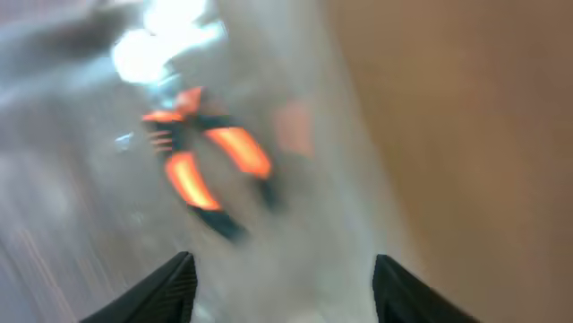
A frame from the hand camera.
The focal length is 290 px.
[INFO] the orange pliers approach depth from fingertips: 11.3 cm
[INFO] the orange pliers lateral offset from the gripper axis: left: 7.9 cm
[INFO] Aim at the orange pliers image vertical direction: up
